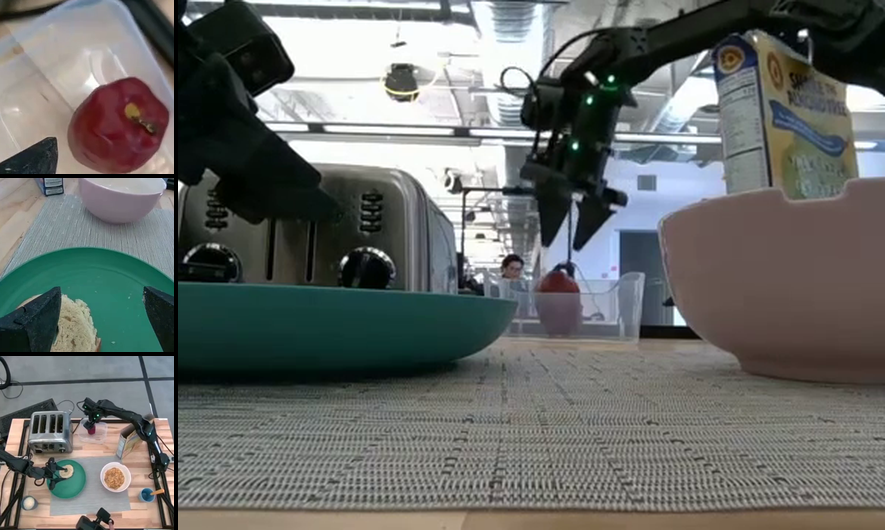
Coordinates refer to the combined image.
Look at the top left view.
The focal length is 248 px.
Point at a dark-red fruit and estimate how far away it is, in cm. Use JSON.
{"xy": [119, 128], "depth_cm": 15.0}
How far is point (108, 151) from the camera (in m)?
0.15
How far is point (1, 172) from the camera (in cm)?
7.1
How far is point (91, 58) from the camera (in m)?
0.23
